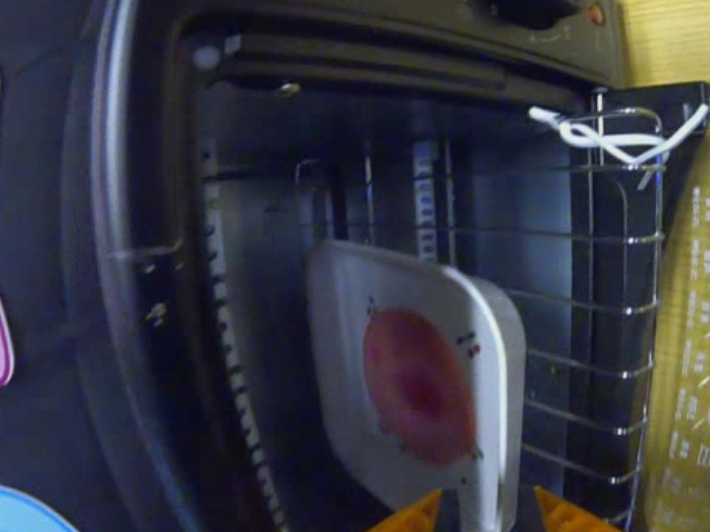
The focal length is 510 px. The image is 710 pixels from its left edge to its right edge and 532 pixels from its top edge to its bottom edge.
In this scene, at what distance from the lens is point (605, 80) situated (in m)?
0.149

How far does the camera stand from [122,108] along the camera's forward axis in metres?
0.081

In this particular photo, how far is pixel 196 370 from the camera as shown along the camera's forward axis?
94 mm

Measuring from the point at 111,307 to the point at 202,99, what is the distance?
0.049 meters

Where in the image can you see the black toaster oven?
[349,105]

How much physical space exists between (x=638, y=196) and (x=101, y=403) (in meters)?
0.550

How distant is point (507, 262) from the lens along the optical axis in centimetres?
23.6

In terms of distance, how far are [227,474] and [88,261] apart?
476 mm

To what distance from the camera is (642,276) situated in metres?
0.156

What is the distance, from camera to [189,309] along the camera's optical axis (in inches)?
3.60

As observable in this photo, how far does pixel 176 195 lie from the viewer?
3.45 inches

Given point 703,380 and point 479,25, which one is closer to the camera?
point 479,25

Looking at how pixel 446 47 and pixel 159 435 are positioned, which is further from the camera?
pixel 446 47

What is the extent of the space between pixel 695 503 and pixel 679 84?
0.221m

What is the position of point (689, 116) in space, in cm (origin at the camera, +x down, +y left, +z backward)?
(-5.9, -10.3, -13.1)

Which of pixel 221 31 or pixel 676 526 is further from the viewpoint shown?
pixel 676 526

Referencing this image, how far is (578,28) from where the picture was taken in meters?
0.141

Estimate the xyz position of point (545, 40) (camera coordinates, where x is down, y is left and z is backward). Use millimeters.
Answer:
(-81, -53, -133)
